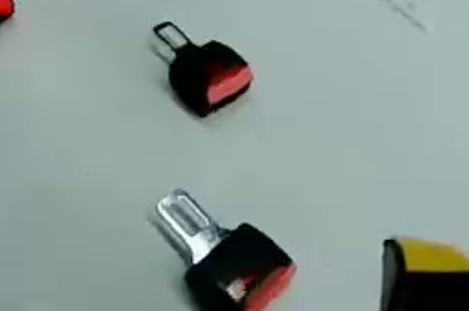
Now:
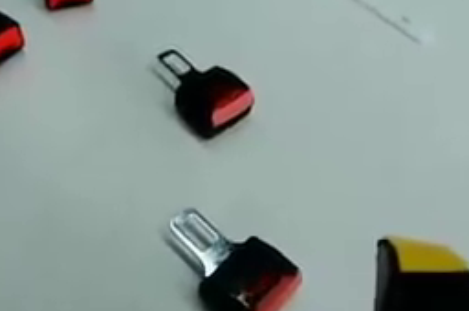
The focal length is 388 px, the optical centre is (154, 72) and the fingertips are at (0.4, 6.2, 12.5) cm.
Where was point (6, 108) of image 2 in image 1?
out of view
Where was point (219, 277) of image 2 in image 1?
[207, 265]
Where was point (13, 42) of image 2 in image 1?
[3, 9]
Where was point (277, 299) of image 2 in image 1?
[268, 291]
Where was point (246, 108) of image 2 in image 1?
[243, 86]
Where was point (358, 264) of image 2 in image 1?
[358, 259]
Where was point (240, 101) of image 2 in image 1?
[238, 78]
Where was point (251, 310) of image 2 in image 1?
[241, 302]
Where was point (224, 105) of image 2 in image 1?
[220, 81]
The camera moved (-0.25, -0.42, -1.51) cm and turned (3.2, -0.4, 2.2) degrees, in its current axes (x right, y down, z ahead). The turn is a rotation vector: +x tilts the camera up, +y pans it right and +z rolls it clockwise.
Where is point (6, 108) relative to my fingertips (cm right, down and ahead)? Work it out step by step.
Match in image 1: out of view, so can't triangulate
Estimated depth: about 29.0 cm
Right of the camera: about -11.7 cm
Down from the camera: about 2.9 cm
Offset = (right, down, depth) - fingertips = (-11.7, 2.9, 29.0) - (0.4, 6.2, 12.5) = (-12.1, -3.3, 16.5) cm
If I closed now, would that point be between the fingertips? no
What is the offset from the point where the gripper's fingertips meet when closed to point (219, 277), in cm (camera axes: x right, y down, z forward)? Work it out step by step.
Match in image 1: (207, 265)
Lens distortion: too large to triangulate
Estimated depth: about 19.5 cm
Right of the camera: about 3.6 cm
Down from the camera: about 11.7 cm
Offset = (right, down, depth) - fingertips = (3.6, 11.7, 19.5) - (0.4, 6.2, 12.5) = (3.2, 5.5, 7.0) cm
If I closed now, would that point be between the fingertips? no
